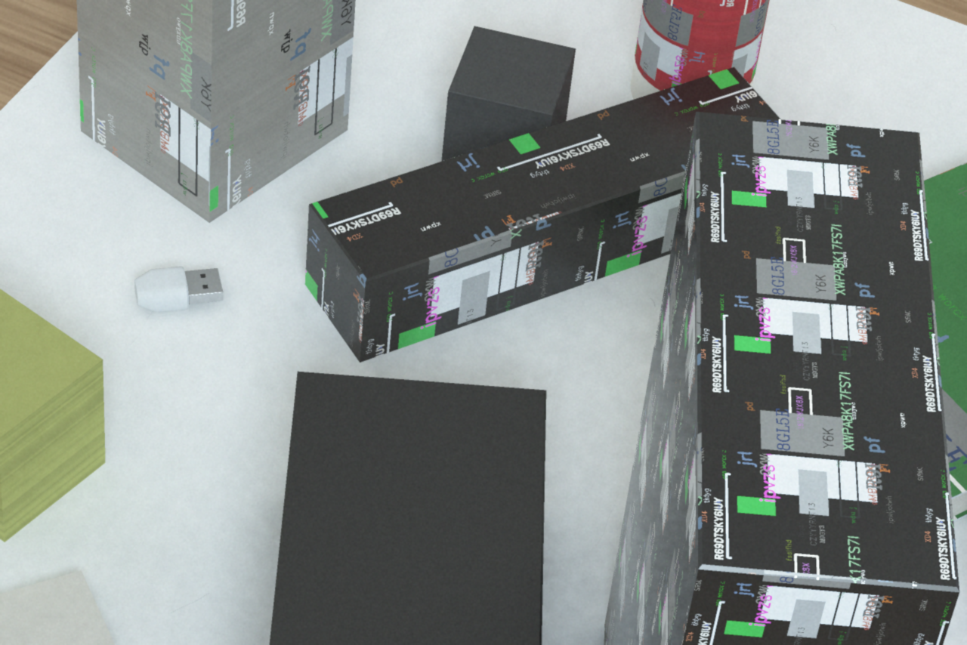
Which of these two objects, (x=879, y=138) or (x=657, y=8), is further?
(x=657, y=8)

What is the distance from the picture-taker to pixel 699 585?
2.076 feet

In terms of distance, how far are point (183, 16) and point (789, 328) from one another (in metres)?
0.331

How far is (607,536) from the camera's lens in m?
0.916

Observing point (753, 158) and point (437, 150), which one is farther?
point (437, 150)

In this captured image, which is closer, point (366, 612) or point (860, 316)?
point (860, 316)

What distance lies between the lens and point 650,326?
983mm

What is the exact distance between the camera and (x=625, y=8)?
1102mm

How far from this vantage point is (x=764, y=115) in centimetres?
100.4

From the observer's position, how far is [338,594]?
81.5 centimetres

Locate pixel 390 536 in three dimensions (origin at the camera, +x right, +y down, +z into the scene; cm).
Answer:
(-2.7, 6.3, 83.2)

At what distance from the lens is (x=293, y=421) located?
2.824 feet

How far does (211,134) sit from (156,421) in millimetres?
104

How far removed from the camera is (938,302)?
38.62 inches

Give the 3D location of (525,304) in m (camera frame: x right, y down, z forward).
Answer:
(0.015, -0.006, 0.984)

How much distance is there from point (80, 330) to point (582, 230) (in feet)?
0.571

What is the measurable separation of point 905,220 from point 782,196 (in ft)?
0.103
